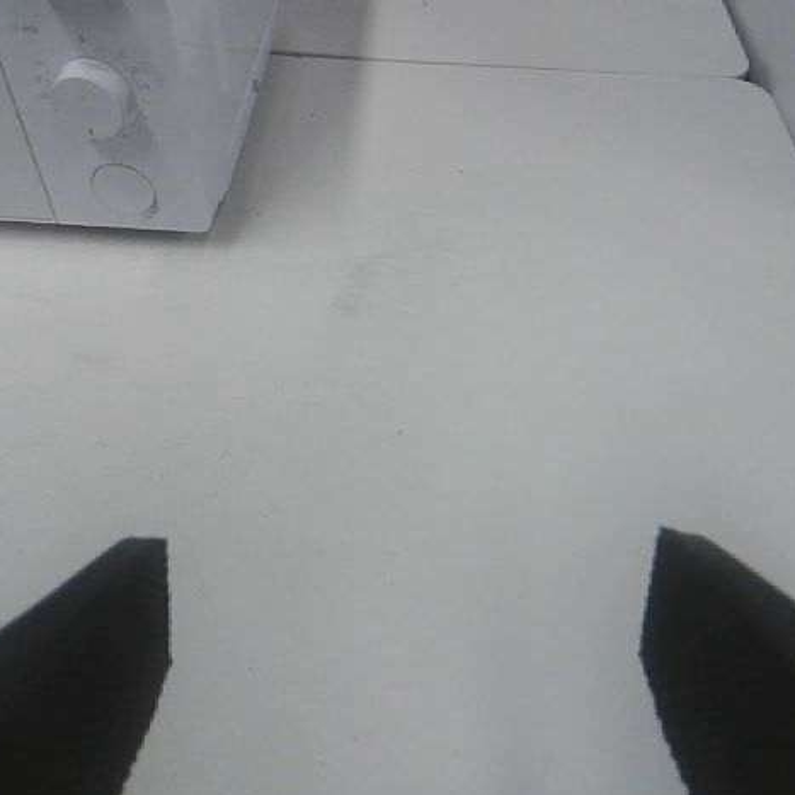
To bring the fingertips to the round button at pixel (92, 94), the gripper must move 15 centimeters left, 5 centimeters up and 36 centimeters forward.
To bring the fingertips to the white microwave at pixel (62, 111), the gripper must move 17 centimeters left, 4 centimeters up and 36 centimeters forward.
